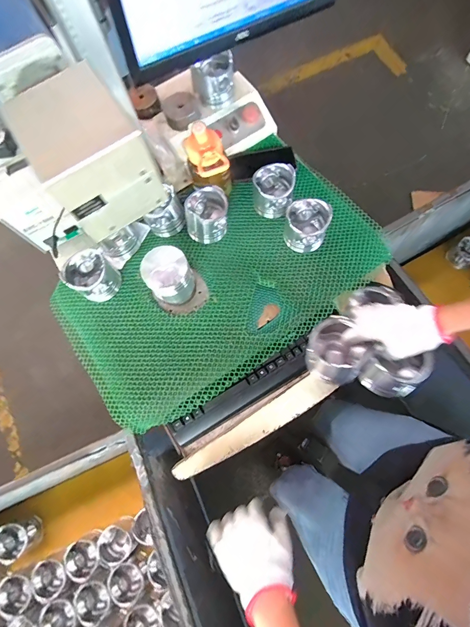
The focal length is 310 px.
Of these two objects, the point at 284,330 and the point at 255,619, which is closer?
the point at 255,619

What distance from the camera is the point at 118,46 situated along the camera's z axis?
520mm

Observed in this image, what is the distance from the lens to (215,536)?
18.72 inches

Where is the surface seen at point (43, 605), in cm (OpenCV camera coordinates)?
(-47.3, 72.0, 77.2)

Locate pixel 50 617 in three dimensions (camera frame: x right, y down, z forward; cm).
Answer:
(-45.7, 75.0, 77.3)

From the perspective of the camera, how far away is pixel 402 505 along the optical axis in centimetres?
28.2

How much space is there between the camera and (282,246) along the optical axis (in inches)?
27.96

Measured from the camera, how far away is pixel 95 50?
0.475m

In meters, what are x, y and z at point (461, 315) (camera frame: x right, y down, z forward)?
(0.307, 0.003, 0.423)

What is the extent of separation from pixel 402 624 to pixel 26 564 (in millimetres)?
1034

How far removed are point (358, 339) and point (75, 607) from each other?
37.06 inches

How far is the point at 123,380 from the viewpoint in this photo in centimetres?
63.5

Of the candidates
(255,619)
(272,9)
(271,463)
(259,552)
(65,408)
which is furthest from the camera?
(65,408)

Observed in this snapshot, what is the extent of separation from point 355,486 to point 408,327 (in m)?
0.243

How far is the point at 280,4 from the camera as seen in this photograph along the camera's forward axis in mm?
574

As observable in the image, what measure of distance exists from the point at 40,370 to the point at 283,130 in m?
2.018

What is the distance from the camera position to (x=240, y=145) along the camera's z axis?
822 millimetres

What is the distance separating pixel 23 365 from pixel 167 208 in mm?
1292

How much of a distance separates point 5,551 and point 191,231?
3.166ft

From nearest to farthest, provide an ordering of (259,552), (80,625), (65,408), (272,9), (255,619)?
1. (255,619)
2. (259,552)
3. (272,9)
4. (80,625)
5. (65,408)

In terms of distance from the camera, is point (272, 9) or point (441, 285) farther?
point (441, 285)

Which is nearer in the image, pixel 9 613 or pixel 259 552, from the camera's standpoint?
pixel 259 552

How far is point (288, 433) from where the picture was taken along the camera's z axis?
123.7 centimetres
